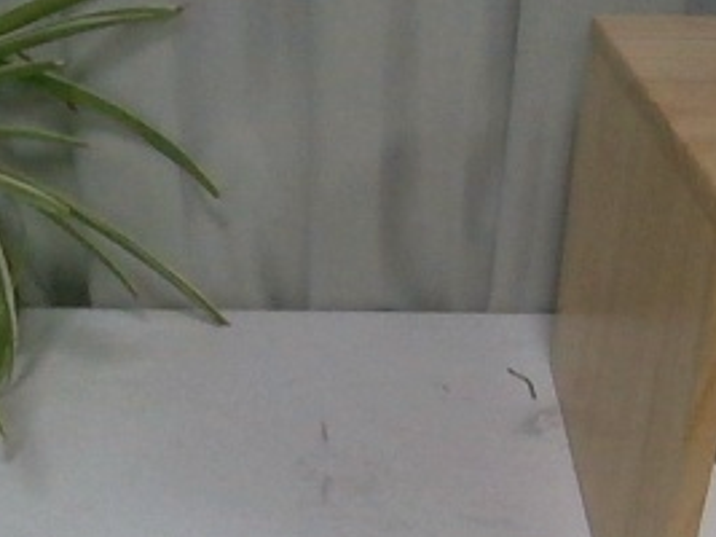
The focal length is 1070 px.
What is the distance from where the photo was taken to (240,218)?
672 millimetres

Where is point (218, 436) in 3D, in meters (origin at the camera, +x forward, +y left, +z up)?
(0.574, 0.075, -0.091)

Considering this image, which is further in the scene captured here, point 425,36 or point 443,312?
point 443,312

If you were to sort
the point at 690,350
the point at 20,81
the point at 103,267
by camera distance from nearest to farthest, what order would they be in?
the point at 690,350 → the point at 20,81 → the point at 103,267

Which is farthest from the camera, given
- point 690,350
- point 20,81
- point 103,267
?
point 103,267

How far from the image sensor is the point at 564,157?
0.637 m

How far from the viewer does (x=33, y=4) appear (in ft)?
1.942

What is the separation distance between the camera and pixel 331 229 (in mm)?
671

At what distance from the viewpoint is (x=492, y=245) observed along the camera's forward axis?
2.231 ft

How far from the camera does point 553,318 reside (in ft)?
2.299

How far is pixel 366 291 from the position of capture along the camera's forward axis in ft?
2.280

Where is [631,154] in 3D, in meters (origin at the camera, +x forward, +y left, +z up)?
(0.450, -0.114, 0.047)

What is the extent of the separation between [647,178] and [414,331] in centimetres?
29.0

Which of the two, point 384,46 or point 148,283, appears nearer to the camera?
point 384,46

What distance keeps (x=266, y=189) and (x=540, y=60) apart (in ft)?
0.590

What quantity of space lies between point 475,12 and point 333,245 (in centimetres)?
16.7

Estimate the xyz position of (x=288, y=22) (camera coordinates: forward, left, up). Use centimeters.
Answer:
(61.7, 3.9, 13.6)

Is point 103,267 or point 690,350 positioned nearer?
point 690,350

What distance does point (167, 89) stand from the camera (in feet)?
2.064

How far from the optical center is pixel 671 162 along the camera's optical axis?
385 millimetres

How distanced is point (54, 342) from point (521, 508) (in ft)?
1.034

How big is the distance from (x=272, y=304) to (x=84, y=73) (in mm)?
185
